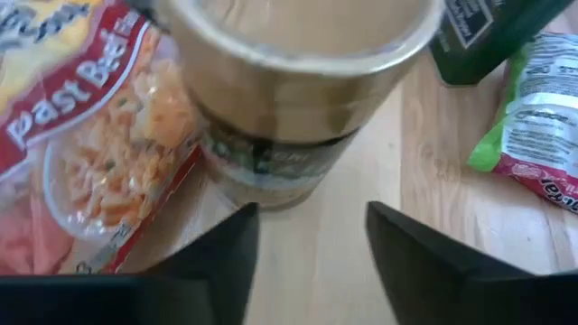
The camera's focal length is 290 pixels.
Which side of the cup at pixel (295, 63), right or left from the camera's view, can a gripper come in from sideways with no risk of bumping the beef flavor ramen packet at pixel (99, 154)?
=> right
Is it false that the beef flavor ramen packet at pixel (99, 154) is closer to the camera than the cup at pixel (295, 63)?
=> yes
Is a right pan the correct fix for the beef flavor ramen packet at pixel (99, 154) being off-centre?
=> no
